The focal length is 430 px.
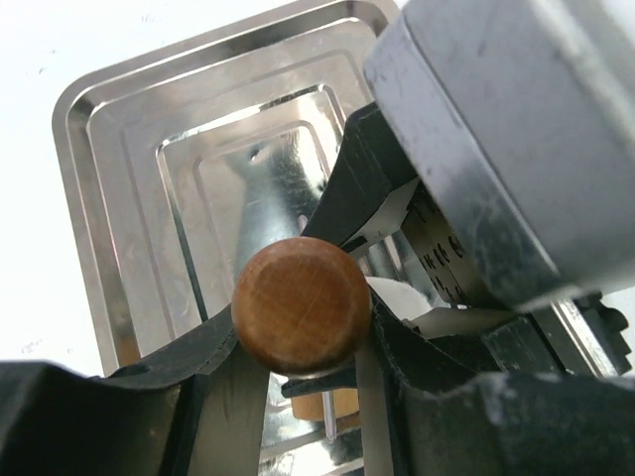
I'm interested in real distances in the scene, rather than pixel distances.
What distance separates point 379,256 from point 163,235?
0.474 feet

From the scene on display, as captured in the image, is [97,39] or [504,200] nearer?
[504,200]

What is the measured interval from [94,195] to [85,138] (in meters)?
0.045

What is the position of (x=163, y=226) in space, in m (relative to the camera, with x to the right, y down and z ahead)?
(-0.104, -0.008, 0.292)

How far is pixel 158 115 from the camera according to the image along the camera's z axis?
0.311 meters

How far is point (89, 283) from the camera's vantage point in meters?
0.286

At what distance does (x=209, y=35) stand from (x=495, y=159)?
0.310 m

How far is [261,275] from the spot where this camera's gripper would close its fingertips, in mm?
60

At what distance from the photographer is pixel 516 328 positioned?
93 millimetres

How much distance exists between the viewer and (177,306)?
0.913ft

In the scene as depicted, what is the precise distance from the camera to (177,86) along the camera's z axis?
1.034 feet

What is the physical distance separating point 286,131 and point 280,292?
0.227 meters

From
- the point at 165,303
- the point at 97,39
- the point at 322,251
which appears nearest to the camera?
the point at 322,251

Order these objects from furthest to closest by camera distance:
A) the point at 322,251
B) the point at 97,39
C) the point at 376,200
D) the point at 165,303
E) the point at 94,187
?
the point at 97,39 > the point at 94,187 > the point at 165,303 > the point at 376,200 > the point at 322,251

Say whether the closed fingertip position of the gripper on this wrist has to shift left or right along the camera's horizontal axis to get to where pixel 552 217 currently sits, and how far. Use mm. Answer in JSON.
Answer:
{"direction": "right", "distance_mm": 35}

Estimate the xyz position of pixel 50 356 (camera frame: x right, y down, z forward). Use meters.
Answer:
(-0.173, 0.077, 0.279)

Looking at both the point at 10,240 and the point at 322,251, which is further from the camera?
the point at 10,240

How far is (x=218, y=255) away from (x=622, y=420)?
0.877 ft

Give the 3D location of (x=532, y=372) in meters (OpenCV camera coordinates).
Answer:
(0.047, 0.030, 0.092)

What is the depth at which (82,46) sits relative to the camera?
33.1 centimetres

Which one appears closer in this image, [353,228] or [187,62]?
[353,228]

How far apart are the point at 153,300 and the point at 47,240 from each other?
9.0cm

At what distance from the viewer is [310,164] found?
29.3 centimetres

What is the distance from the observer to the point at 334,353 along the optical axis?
89mm

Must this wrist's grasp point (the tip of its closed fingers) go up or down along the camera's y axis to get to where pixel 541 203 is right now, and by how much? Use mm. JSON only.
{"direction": "up", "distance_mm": 24}

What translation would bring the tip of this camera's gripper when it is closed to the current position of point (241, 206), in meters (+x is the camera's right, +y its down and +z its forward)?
(-0.050, -0.040, 0.141)

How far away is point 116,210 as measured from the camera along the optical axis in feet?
0.976
